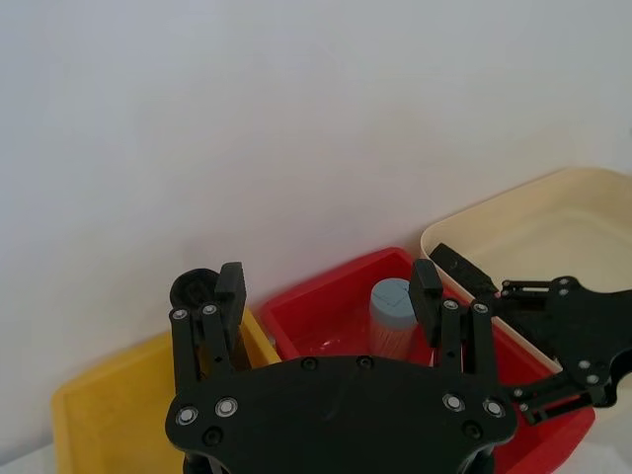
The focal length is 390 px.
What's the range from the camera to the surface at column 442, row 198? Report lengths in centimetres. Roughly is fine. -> ~48 centimetres
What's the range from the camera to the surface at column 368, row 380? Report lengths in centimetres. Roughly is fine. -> ~11 centimetres
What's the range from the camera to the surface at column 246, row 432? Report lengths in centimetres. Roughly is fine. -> ~10 centimetres
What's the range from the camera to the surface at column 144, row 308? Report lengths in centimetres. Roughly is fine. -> ~35 centimetres
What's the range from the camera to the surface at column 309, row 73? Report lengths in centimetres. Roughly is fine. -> ~30 centimetres
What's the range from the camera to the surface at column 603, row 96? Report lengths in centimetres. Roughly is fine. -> ~53 centimetres
